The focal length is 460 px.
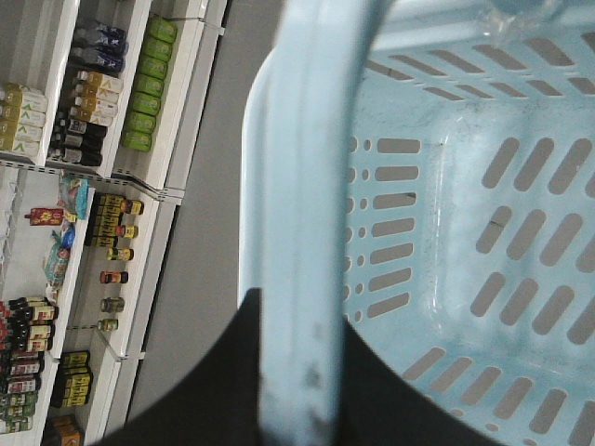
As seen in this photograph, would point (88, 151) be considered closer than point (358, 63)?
No

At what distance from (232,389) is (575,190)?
260 millimetres

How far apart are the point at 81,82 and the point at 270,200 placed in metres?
2.318

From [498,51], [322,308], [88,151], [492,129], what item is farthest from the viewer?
[88,151]

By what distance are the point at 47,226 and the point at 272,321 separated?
2.692m

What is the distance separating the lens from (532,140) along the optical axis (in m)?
0.277

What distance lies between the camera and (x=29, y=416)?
7.845 ft

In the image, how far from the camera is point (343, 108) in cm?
8.4

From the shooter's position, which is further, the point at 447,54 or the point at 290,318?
the point at 447,54

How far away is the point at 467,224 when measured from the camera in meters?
0.308

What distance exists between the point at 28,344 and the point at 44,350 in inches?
3.83

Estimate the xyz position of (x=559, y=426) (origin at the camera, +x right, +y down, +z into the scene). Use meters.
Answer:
(0.139, 0.115, 0.238)

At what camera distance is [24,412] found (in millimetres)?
2371

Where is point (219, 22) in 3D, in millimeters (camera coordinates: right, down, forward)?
(-346, -911, 2327)

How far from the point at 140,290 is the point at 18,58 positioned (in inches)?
49.72

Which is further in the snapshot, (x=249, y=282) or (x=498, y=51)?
(x=249, y=282)

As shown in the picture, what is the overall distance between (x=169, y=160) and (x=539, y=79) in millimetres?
2259

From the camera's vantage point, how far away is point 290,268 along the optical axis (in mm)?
84

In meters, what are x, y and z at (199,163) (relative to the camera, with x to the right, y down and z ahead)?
(-0.462, -0.210, 2.387)

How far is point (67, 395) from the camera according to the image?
2551 mm

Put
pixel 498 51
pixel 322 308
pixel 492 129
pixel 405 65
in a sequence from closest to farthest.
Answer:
pixel 322 308 → pixel 498 51 → pixel 405 65 → pixel 492 129

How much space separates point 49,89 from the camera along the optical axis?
2045mm

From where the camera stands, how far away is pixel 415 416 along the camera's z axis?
0.072 m
